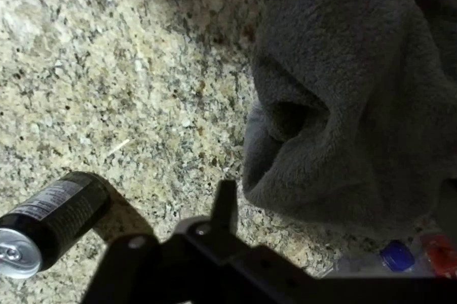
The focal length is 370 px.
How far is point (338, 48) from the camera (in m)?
0.26
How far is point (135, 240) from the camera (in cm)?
10.7
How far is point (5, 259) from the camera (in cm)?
34.0
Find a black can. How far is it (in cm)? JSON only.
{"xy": [48, 224], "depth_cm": 34.4}
